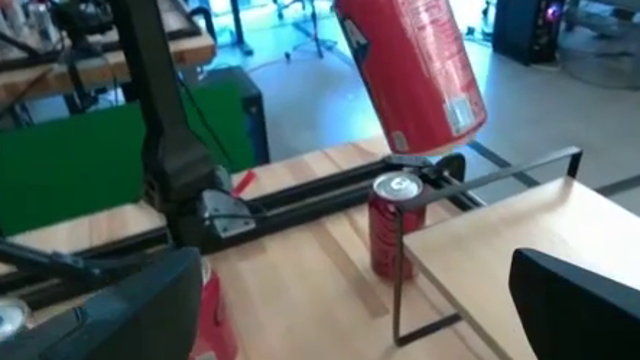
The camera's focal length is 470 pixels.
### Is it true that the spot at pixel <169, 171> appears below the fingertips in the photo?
no

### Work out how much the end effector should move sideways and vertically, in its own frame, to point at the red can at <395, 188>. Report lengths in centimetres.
right by 6.7 cm / down by 12.2 cm

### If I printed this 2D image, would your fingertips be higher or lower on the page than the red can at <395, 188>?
lower

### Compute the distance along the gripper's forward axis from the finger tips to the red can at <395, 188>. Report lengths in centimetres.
39.4 cm

